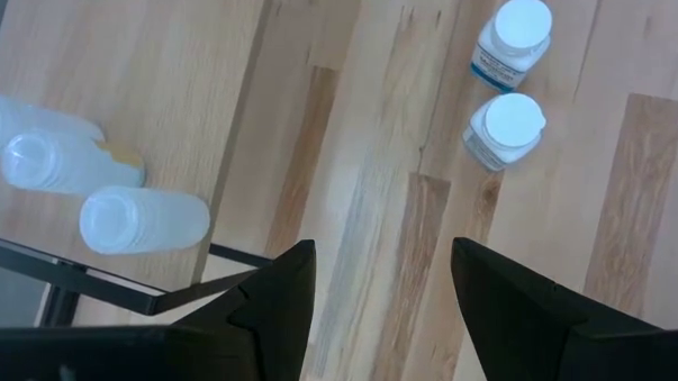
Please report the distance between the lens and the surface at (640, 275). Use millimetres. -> 300 mm, roughly.
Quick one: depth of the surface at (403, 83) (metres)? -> Roughly 0.356 m.
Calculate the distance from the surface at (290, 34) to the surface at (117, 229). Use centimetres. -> Straight line: 28.4 cm.
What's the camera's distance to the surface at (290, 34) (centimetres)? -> Estimated at 38.5 cm.
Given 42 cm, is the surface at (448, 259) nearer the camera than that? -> Yes.
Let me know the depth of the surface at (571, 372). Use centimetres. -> Its depth is about 5.6 cm.
